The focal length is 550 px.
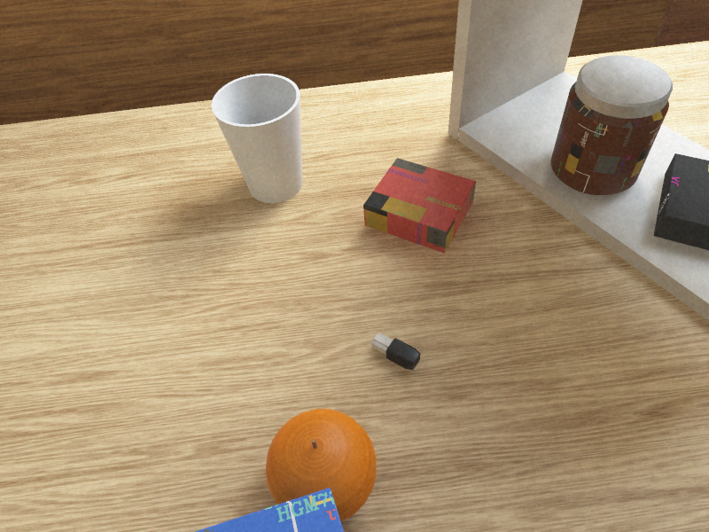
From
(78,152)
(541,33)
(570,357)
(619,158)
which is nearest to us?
(570,357)

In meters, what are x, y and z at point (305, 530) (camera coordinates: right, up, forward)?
(-0.019, -0.103, 0.216)

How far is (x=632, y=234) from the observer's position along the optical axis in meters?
0.50

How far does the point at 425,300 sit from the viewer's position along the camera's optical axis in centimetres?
48.6

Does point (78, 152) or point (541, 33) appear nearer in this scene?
point (541, 33)

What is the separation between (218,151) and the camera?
0.63 meters

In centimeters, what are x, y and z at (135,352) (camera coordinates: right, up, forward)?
(-18.7, -7.4, 47.2)

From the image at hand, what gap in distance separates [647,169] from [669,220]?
94 millimetres

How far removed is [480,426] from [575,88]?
0.30 meters

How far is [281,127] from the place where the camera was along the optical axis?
0.50 m

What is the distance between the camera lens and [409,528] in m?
0.37

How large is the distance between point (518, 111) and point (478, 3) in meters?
0.15

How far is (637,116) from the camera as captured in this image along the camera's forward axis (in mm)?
456

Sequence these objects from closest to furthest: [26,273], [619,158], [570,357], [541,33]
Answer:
[570,357]
[619,158]
[26,273]
[541,33]

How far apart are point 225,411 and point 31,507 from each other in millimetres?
148

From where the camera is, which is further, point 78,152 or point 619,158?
point 78,152

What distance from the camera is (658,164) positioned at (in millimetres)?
550

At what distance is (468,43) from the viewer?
529 millimetres

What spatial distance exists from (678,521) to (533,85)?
46.7 centimetres

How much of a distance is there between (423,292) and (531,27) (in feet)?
1.00

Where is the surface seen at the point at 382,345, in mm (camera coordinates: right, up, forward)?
(23, -64, 449)

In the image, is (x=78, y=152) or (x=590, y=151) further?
(x=78, y=152)

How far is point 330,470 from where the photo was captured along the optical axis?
33.5cm
